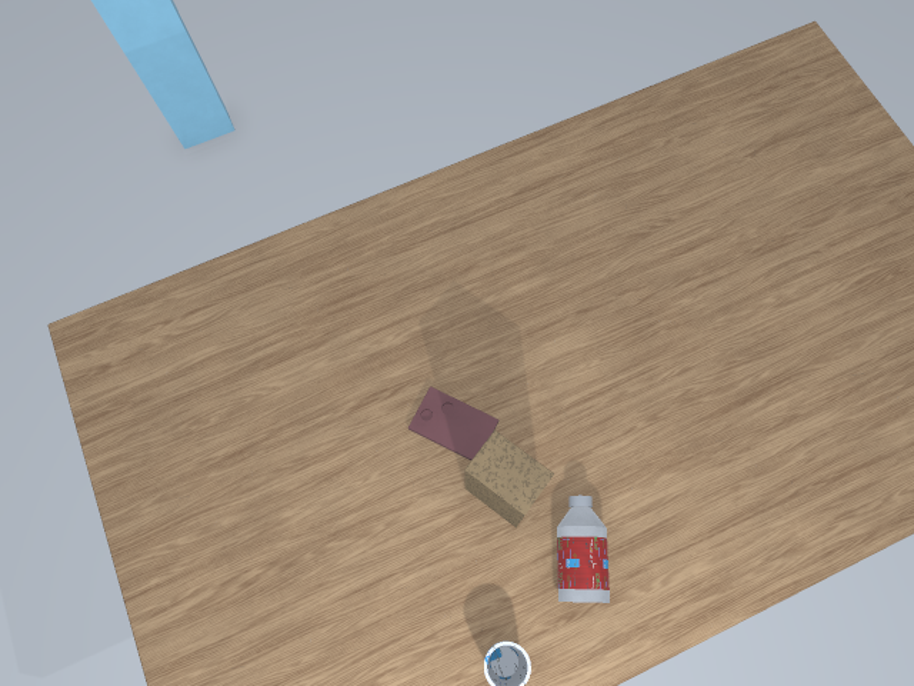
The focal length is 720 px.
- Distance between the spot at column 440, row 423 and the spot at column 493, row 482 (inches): 8
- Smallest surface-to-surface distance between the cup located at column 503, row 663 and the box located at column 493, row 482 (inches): 5
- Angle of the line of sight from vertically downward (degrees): 19
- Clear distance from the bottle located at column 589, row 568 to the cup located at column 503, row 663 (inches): 3
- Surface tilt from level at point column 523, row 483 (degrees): 0
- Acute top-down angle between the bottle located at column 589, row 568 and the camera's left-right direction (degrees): 89
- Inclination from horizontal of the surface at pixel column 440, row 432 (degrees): 1
